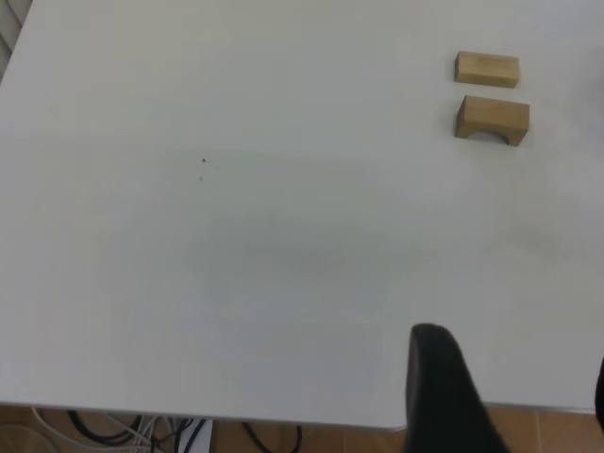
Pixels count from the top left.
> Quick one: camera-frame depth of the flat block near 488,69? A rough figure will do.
0.59 m
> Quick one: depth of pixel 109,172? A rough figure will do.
0.55 m
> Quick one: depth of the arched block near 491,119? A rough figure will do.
0.55 m
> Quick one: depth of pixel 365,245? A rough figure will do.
0.52 m
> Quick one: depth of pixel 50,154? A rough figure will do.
0.56 m
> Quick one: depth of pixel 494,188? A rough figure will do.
0.55 m
